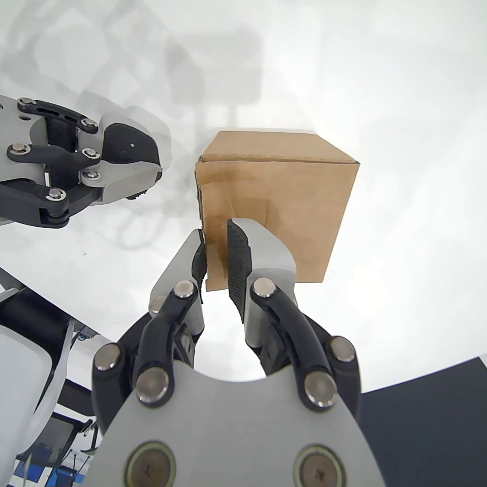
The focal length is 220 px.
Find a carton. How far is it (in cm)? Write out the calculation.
Pixel: (287, 203)
Edge pixels: (200, 212), (348, 200)
Span in pixels = √((348 − 200)² + (212 − 200)²) = 148 px
Real span ≈ 8.1 cm
Distance from the camera = focal length × real span ÷ span in pixels = 220 × 8.1 ÷ 148 = 12.0 cm
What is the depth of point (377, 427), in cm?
51.8
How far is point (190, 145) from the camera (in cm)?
18.5
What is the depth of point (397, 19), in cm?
13.2
